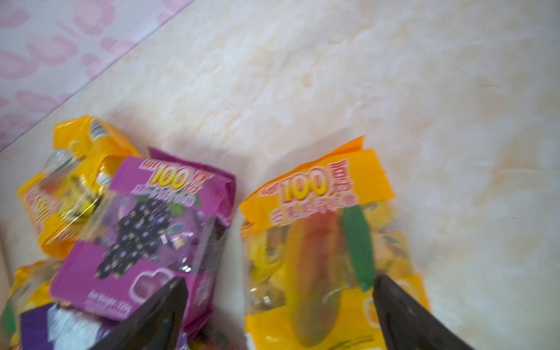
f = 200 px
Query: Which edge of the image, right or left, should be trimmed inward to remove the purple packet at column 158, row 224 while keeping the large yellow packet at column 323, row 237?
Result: Left
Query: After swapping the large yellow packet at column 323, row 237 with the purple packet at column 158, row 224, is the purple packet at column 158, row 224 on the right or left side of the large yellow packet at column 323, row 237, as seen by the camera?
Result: Right
